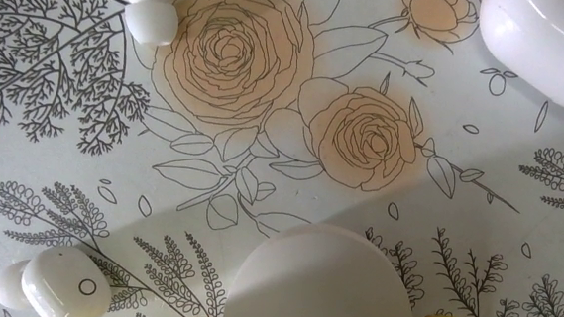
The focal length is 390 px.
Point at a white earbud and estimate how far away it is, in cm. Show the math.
Pixel: (59, 282)
Opposite edges: (12, 265), (107, 307)
Apparent span = sqrt((107 - 12)^2 + (307 - 265)^2) = 104 px
Actual span ≈ 2.6 cm
Distance from the camera = focal length * actual span / apparent span = 390 * 2.6 / 104 = 9.8 cm
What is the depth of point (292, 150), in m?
0.10
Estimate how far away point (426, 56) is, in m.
0.10
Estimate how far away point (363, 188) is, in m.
0.10
